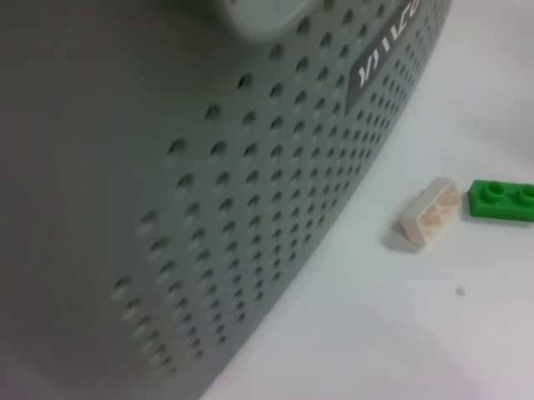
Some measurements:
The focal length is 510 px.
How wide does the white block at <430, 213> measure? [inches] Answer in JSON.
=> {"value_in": 0.8}
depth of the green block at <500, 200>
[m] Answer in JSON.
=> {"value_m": 0.243}
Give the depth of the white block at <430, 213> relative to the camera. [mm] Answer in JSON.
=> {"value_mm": 235}
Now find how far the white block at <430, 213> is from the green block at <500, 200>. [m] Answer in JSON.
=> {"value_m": 0.037}
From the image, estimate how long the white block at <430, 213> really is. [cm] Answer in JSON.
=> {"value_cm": 3.5}
